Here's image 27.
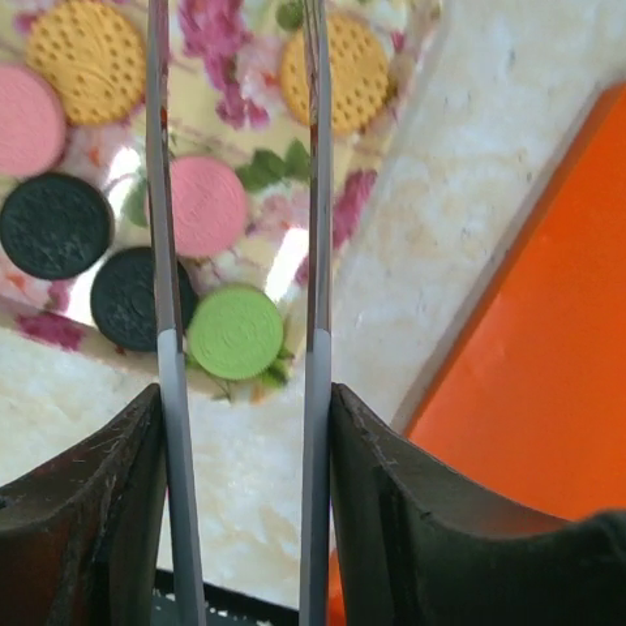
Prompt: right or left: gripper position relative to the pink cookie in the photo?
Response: right

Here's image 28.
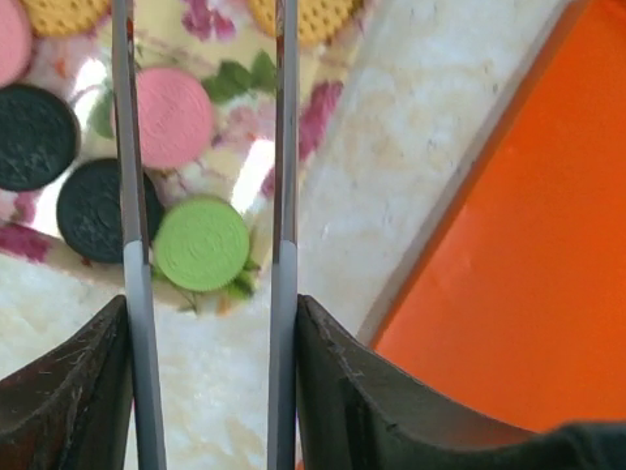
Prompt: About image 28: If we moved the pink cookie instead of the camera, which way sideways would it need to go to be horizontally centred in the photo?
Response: right

